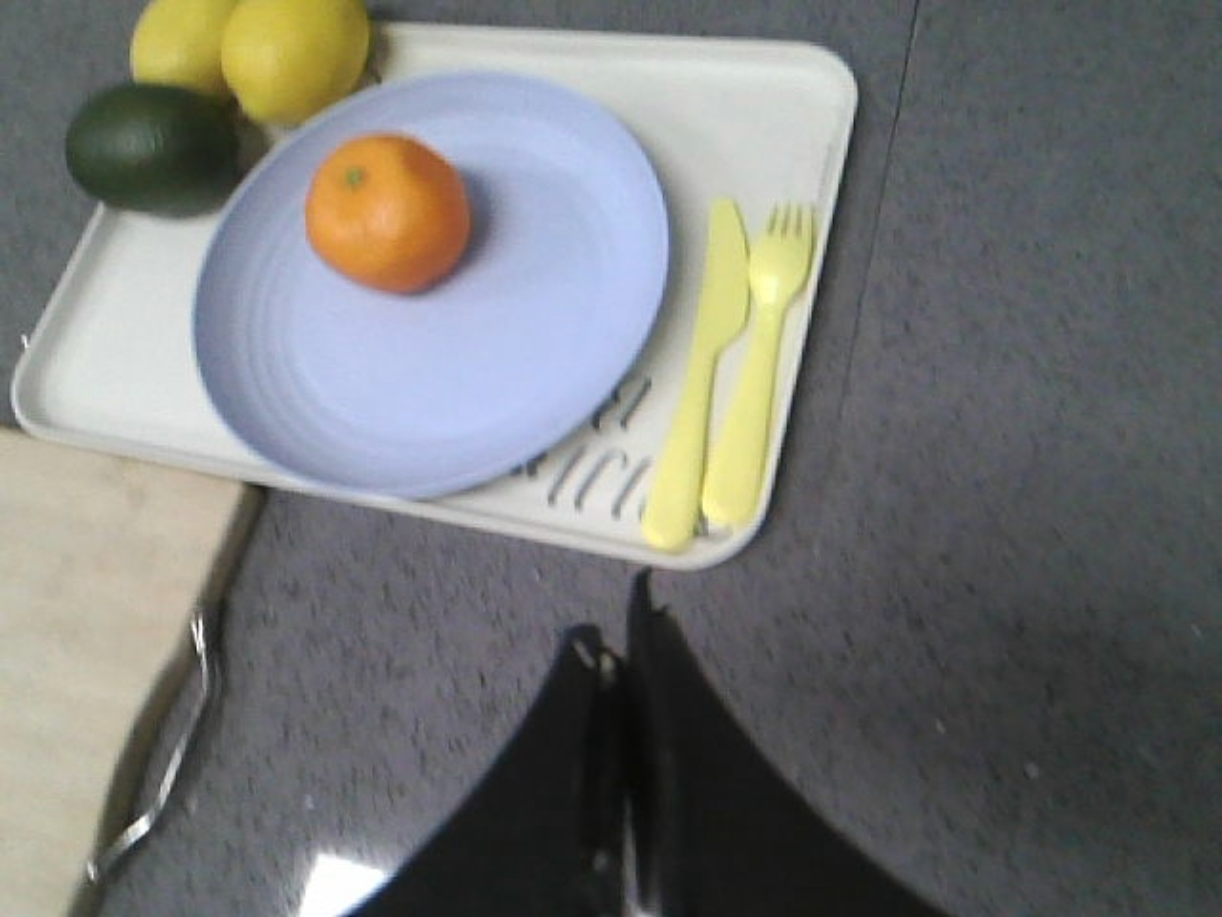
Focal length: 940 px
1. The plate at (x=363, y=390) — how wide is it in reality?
Around 8.8in across.
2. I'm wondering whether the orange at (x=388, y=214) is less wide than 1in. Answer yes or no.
No
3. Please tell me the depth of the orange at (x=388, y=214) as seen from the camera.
Around 15.5in.
